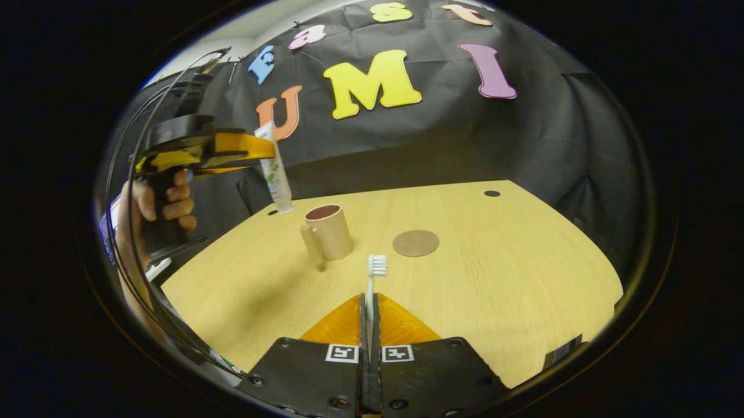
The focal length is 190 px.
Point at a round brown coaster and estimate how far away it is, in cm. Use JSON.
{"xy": [417, 242], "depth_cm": 35.6}
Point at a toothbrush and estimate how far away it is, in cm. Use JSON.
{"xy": [378, 260], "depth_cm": 15.9}
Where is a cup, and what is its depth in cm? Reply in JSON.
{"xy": [324, 231], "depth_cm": 31.7}
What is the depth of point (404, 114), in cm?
58.2
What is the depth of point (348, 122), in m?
0.66
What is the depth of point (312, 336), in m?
0.08
